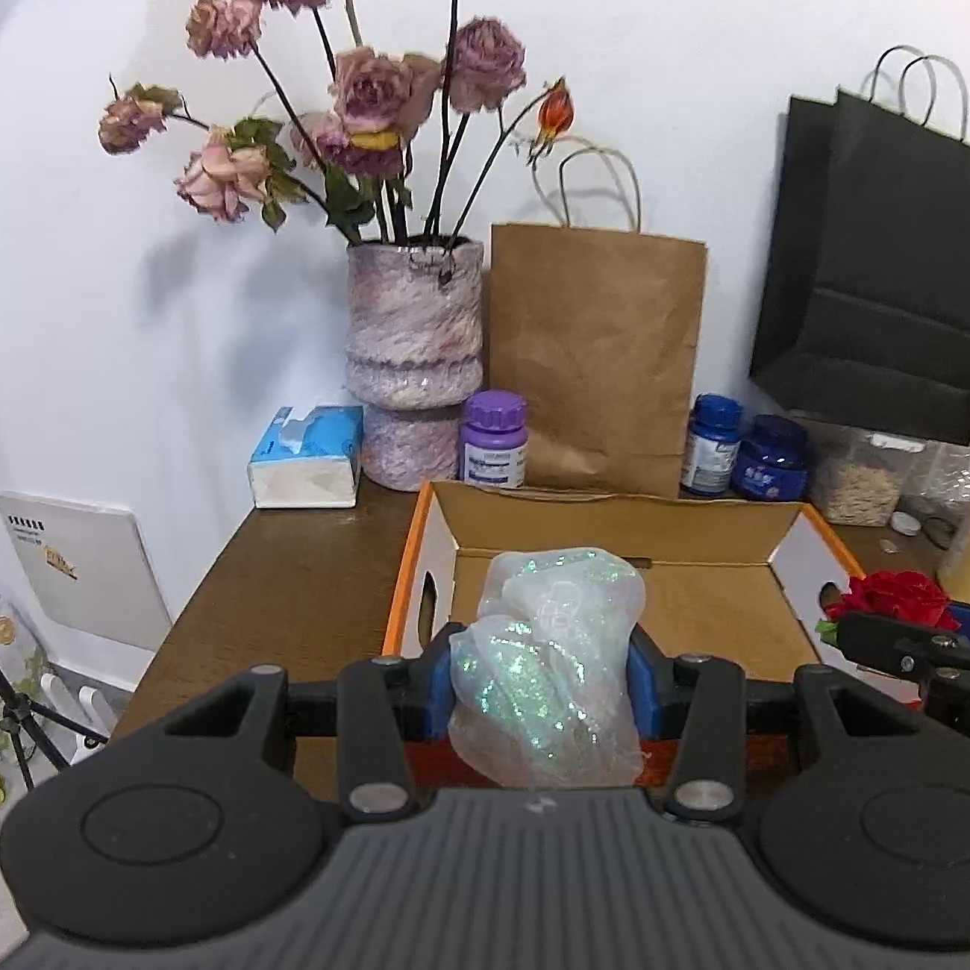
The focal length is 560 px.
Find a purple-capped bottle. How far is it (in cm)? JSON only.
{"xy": [495, 415], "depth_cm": 48.6}
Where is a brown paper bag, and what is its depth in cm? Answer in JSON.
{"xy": [594, 315], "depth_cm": 48.9}
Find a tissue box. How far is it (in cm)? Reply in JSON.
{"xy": [304, 462], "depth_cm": 47.1}
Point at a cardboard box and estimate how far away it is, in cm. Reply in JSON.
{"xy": [735, 577], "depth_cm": 46.4}
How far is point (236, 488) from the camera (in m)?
0.671
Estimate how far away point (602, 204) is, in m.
0.496
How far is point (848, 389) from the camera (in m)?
0.471
